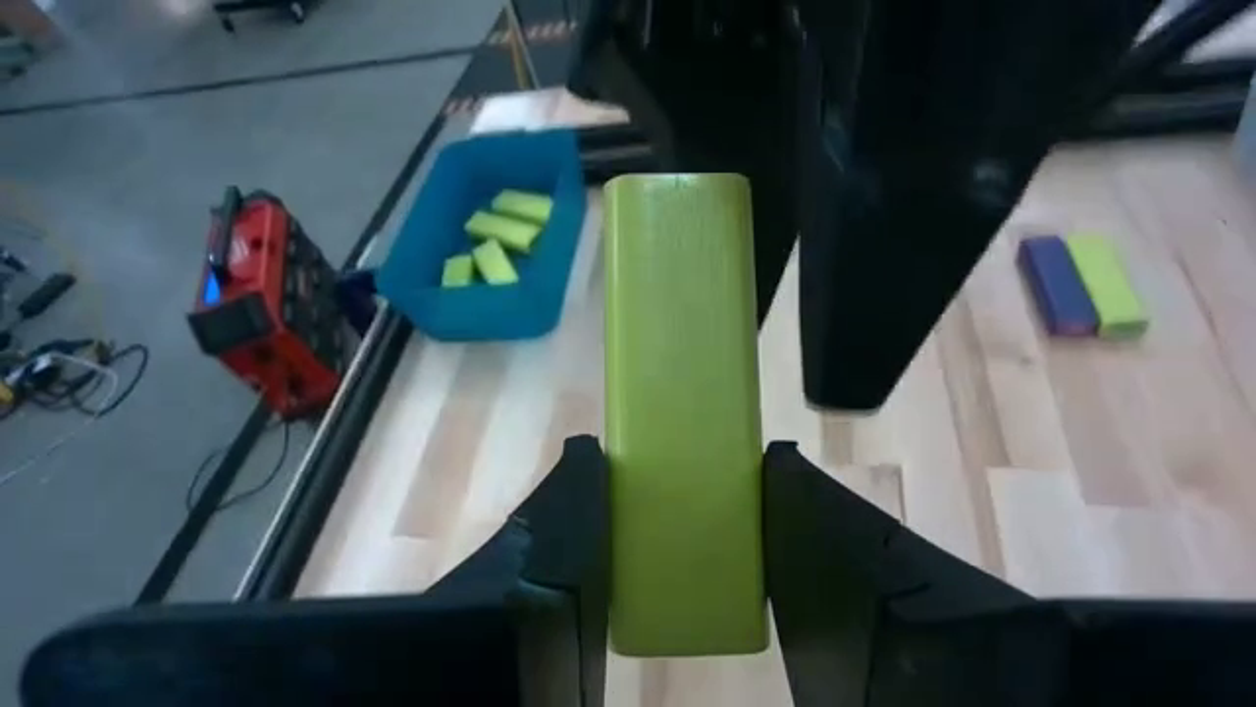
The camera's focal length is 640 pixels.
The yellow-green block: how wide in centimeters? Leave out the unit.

2.5

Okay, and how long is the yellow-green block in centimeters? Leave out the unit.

7.6

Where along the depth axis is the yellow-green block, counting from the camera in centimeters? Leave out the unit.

10.0

